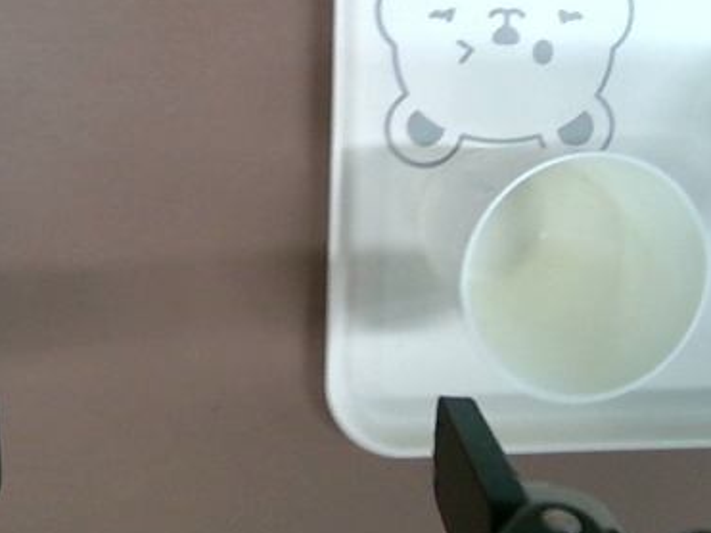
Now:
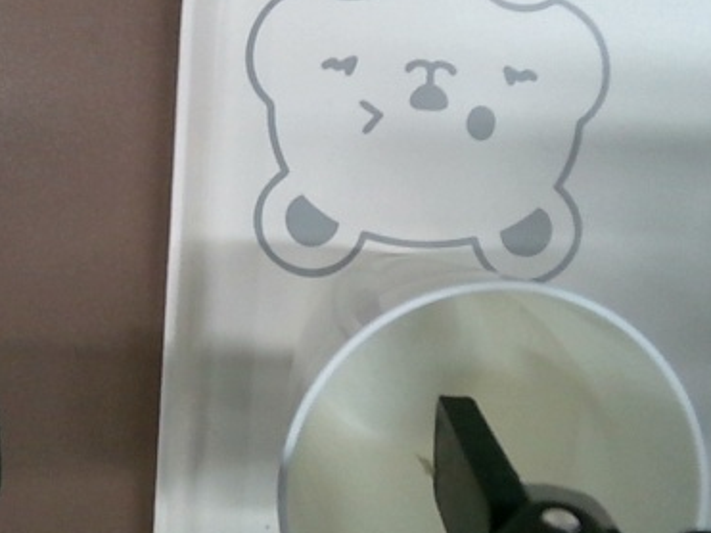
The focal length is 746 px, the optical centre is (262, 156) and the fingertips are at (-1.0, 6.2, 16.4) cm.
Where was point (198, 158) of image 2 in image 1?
[345, 87]
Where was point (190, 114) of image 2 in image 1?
[339, 56]
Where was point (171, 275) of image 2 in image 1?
[334, 174]
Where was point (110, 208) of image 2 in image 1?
[282, 128]
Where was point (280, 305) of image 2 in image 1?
[405, 190]
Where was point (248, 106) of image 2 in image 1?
[378, 48]
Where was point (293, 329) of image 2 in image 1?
[415, 207]
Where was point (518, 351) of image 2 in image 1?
[573, 211]
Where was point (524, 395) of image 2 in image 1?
[582, 238]
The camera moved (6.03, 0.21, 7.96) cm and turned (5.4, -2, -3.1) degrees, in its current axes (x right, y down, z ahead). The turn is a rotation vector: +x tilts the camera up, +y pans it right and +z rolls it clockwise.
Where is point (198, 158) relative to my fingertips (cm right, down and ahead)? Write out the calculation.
Same point in image 1: (345, 87)
Lens distortion: small
With the camera's turn undone = (345, 87) rotated by (-5.4, 2, 3.1) degrees = (373, 163)
Shift in x = 373 − 198 = 175 px
Pixels from centre = 373 − 262 = 111 px
Depth = (focal length × move right − pixels from centre × move ahead) ÷ shift = (746 × 6.03 − 111 × 7.96) ÷ 175 = (4498.38 − 883.56) ÷ 175 = 3614.82 ÷ 175 = 20.7 cm
Right of the camera = (x − centre x) × depth ÷ focal length = (198 − 262) × 20.7 ÷ 746 = -1.8 cm
Down from the camera = (y − centre y) × depth ÷ focal length = (158 − 156) × 20.7 ÷ 746 = 0.1 cm
Offset = (right, down, depth) − fingertips = (-1.8, 0.1, 20.7) − (-1.0, 6.2, 16.4) = (-0.8, -6.1, 4.3) cm
Between the fingers? no
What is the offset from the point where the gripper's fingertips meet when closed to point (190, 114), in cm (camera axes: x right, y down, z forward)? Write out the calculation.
Same point in image 1: (339, 56)
Lens distortion: small
With the camera's turn undone = (339, 56) rotated by (-5.4, 2, 3.1) degrees = (368, 132)
Shift in x = 368 − 190 = 178 px
Pixels from centre = 368 − 262 = 106 px
Depth = (focal length × move right − pixels from centre × move ahead) ÷ shift = (746 × 6.03 − 106 × 7.96) ÷ 178 = (4498.38 − 843.76) ÷ 178 = 3654.62 ÷ 178 = 20.5 cm
Right of the camera = (x − centre x) × depth ÷ focal length = (190 − 262) × 20.5 ÷ 746 = -2.0 cm
Down from the camera = (y − centre y) × depth ÷ focal length = (114 − 156) × 20.5 ÷ 746 = -1.2 cm
Offset = (right, down, depth) − fingertips = (-2.0, -1.2, 20.5) − (-1.0, 6.2, 16.4) = (-1.0, -7.4, 4.1) cm
Between the fingers? no
